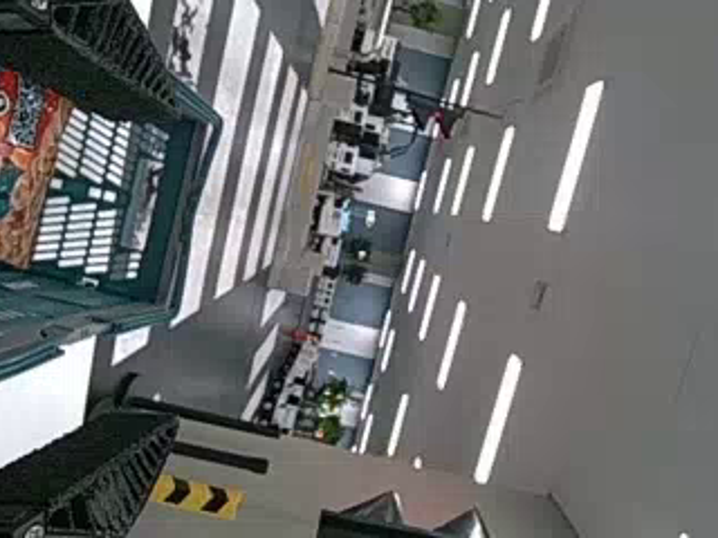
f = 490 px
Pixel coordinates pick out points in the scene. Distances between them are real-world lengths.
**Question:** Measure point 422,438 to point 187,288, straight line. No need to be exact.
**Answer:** 16ft

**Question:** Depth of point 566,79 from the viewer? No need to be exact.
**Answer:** 16ft

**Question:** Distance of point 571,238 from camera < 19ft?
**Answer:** yes

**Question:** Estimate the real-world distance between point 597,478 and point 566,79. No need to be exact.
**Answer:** 12ft

